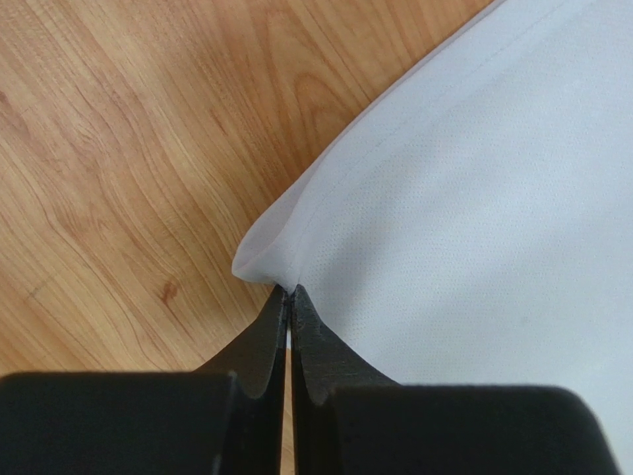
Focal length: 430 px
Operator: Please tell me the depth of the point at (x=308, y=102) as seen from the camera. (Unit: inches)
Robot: 5.5
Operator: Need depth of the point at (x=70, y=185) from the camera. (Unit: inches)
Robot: 5.1
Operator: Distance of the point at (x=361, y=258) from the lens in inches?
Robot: 6.2
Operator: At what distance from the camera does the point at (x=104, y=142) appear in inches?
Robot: 5.0
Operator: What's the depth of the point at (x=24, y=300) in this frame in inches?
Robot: 5.4
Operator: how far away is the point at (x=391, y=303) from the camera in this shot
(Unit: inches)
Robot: 6.6
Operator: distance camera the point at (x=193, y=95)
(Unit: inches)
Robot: 5.1
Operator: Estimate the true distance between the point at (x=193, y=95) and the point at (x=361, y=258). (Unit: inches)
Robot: 3.1
